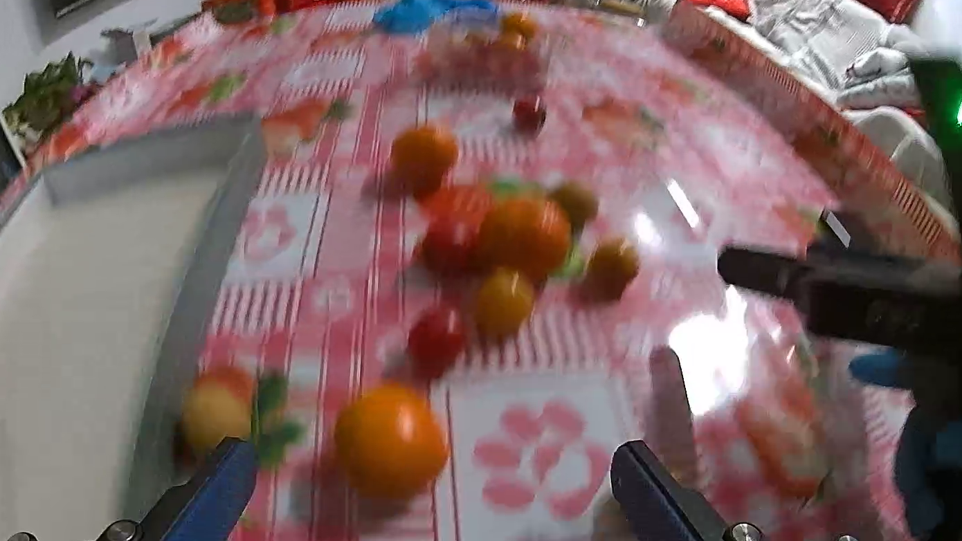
Which way along the image's horizontal axis does the single red tomato at x=527, y=112 need to go to meet the small yellowish fruit at x=216, y=409? Reply with left or right.
Answer: left
Based on the image, is the large orange at x=392, y=441 less than 3 inches across?
Answer: Yes.
Does the small yellowish fruit at x=216, y=409 lie farther from the camera than the single red tomato at x=527, y=112, or closer to it?
Answer: closer
Is the large orange at x=392, y=441 sitting left or right of the small yellowish fruit at x=216, y=409 in the photo?
Answer: right
